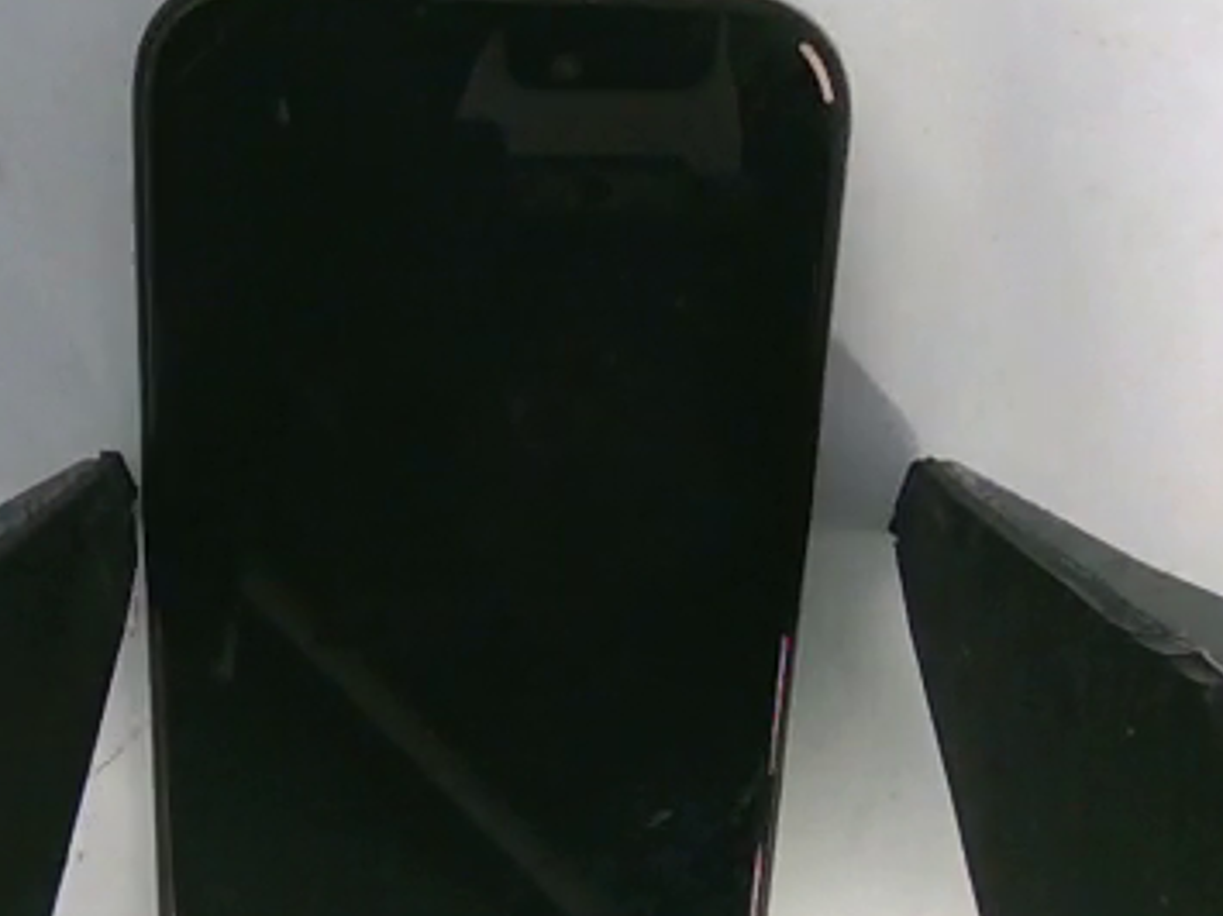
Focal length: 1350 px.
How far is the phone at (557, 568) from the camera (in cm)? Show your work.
Actual span: about 7.3 cm
Edge pixels: (146, 568), (800, 568)
Apparent span = 800 - 146 = 654 px
Depth = focal length * actual span / apparent span = 1350 * 7.3 / 654 = 15.1 cm
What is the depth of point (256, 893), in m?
0.159
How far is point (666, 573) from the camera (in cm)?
14.9
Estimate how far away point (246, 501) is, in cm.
14.8
